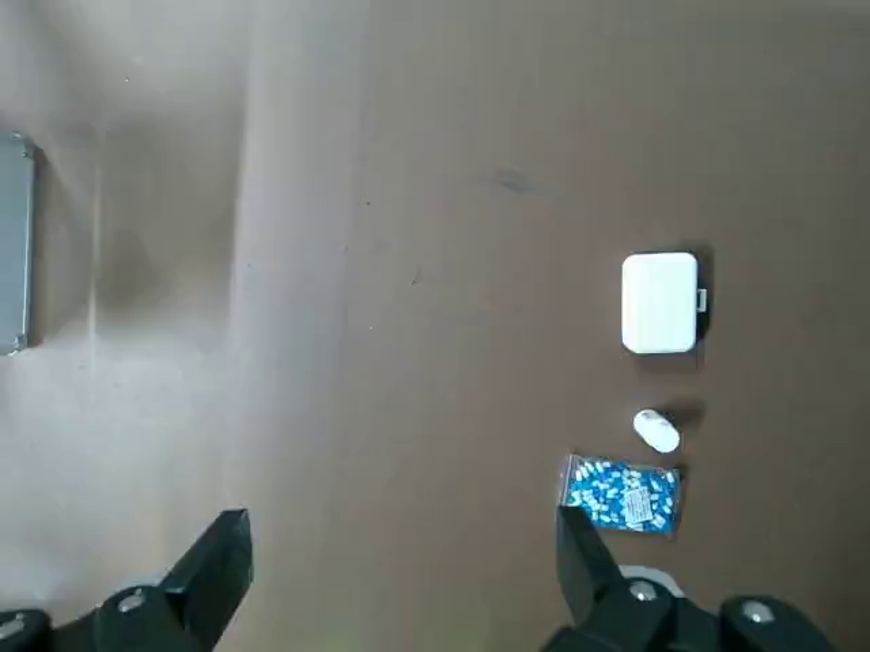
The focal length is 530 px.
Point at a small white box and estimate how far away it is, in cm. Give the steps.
Pixel: (662, 299)
Opposite edges: (663, 253), (663, 352)
Size in the image = 352 - 253 = 99 px
Physical size: about 10.7 cm
Depth = focal length * physical size / size in the image = 530 * 10.7 / 99 = 57.3 cm
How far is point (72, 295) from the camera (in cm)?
61.8
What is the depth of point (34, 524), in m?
0.662
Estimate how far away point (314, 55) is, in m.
0.570
